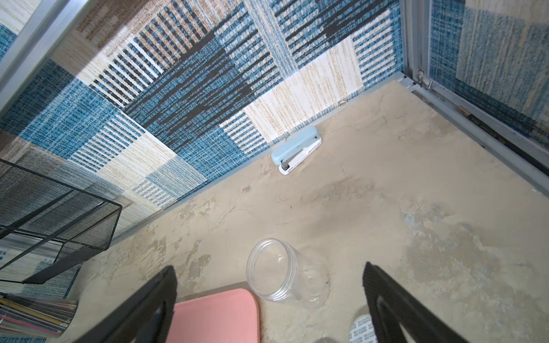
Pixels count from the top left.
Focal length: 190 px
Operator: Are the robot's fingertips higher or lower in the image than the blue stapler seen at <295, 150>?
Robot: Lower.
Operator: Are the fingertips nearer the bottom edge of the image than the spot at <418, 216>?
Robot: Yes.
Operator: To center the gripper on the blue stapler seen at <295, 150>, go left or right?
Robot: right
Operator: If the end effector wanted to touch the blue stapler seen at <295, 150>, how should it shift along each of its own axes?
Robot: 46 mm to the right / 51 mm down / 299 mm forward.
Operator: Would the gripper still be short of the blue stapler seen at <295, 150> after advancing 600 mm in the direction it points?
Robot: No.
